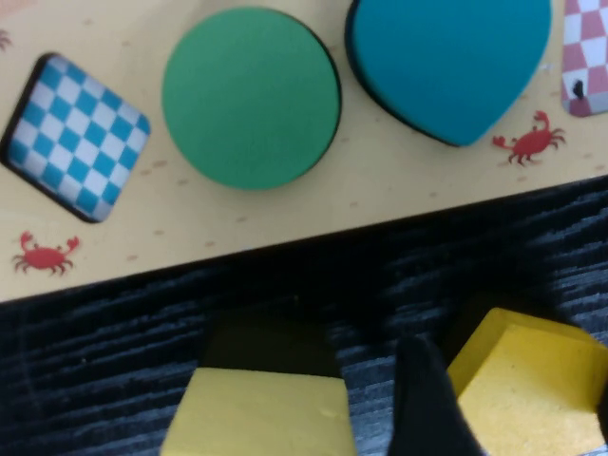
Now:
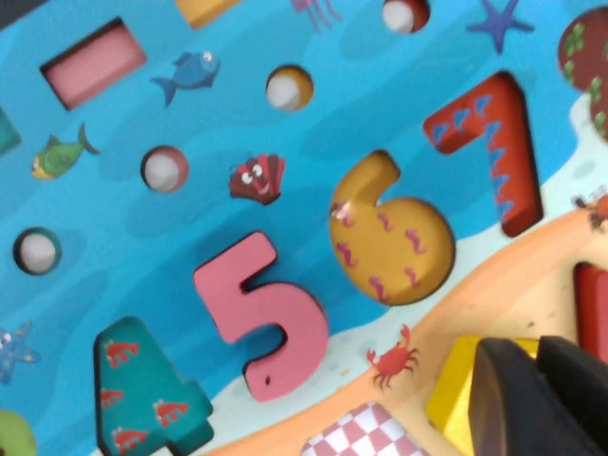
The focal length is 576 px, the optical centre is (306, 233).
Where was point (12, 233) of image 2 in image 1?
out of view
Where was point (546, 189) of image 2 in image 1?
out of view
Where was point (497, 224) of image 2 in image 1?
out of view
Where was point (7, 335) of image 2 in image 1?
out of view
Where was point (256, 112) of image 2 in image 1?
out of view
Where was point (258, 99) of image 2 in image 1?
out of view
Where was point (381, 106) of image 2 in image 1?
out of view
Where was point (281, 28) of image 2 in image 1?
out of view
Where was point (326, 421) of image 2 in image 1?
out of view
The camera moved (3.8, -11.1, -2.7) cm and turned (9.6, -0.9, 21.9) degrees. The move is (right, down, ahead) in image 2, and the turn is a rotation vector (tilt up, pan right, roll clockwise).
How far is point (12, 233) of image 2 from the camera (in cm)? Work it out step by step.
In image 1: out of view, so can't triangulate
Depth ~ 15.5 cm
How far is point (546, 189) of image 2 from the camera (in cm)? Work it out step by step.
In image 1: out of view, so can't triangulate
Depth ~ 16.0 cm
